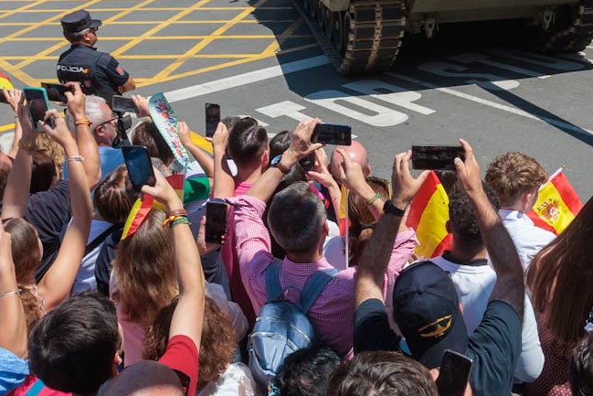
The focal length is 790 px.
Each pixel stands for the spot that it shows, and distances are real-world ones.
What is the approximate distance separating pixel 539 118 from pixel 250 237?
535 cm

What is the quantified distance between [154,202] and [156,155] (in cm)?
136

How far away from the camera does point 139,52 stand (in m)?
11.7

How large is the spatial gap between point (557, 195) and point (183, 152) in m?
2.07

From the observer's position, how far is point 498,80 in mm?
9372

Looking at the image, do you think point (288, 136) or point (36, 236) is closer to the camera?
point (36, 236)

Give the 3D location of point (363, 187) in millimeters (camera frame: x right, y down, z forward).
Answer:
(300, -50, 3523)

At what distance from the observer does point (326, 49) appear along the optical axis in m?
10.5

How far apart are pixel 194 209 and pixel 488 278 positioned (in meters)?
1.79

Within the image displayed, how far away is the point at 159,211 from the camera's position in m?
3.25

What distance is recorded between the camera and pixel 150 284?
3.11 m

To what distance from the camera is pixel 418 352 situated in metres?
2.67

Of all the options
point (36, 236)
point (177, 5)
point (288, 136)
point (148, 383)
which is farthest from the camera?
point (177, 5)

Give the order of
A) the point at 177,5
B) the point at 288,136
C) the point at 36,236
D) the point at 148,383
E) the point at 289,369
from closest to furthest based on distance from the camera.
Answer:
1. the point at 148,383
2. the point at 289,369
3. the point at 36,236
4. the point at 288,136
5. the point at 177,5

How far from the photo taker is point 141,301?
314 centimetres

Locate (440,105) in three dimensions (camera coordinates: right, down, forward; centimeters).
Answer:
(159, -102, 860)

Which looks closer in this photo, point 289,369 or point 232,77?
point 289,369

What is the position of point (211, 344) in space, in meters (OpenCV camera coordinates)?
(-0.30, 0.51, 2.87)

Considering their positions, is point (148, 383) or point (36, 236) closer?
point (148, 383)

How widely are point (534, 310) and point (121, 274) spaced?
5.56 feet

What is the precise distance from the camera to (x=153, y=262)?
3095 mm

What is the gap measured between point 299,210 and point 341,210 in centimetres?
89

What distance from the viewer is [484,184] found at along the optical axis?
4219mm
